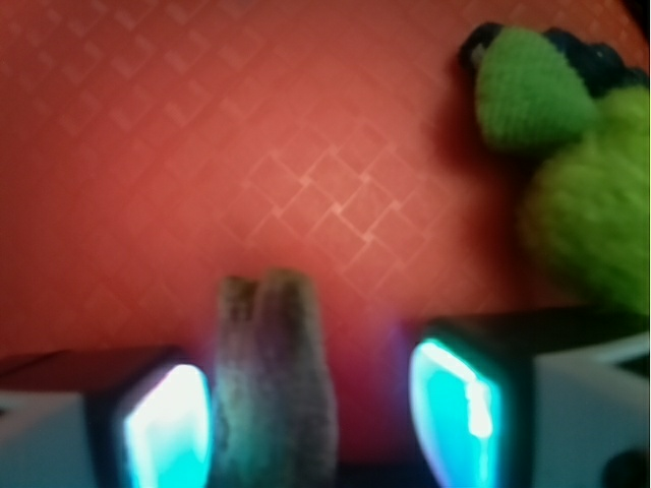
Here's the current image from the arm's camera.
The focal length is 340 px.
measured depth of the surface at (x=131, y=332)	8.8 cm
